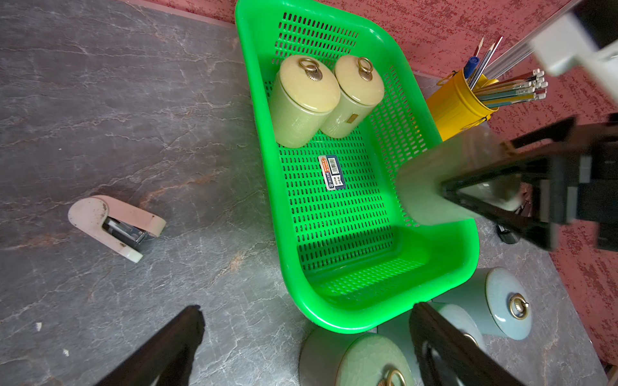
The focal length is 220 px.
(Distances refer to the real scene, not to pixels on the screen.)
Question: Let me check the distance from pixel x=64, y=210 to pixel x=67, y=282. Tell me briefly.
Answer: Between pixel x=64, y=210 and pixel x=67, y=282, the distance is 6.3 cm.

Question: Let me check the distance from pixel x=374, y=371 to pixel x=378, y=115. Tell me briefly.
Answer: Between pixel x=374, y=371 and pixel x=378, y=115, the distance is 34.6 cm.

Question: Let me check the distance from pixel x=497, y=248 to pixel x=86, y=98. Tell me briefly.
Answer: Between pixel x=497, y=248 and pixel x=86, y=98, the distance is 71.1 cm.

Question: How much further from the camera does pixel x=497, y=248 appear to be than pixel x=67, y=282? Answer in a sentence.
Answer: The depth of pixel x=497, y=248 exceeds that of pixel x=67, y=282 by 26.2 cm.

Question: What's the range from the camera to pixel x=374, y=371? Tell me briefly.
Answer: Pixel x=374, y=371 is at a depth of 17.9 cm.

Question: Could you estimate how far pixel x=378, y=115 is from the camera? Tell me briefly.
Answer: Along the camera's viewing axis, pixel x=378, y=115 is 38.8 cm out.

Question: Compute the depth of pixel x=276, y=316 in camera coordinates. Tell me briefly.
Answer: Pixel x=276, y=316 lies at roughly 24.7 cm from the camera.

